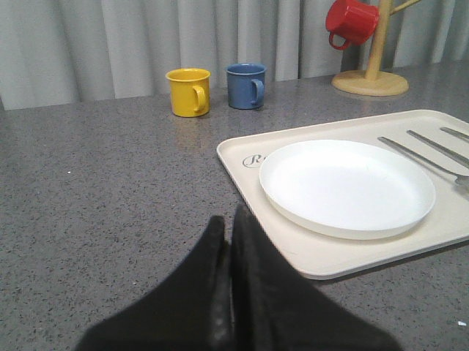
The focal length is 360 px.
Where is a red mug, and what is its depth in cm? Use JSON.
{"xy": [350, 20], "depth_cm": 65.0}
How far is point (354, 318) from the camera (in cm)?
6.4
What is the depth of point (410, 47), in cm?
87.5
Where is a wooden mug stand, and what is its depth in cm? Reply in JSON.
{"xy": [371, 82], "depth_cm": 74.6}
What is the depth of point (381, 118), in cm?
57.8
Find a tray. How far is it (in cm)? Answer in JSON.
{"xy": [323, 257], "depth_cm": 31.7}
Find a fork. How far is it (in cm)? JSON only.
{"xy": [391, 142], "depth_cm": 51.3}
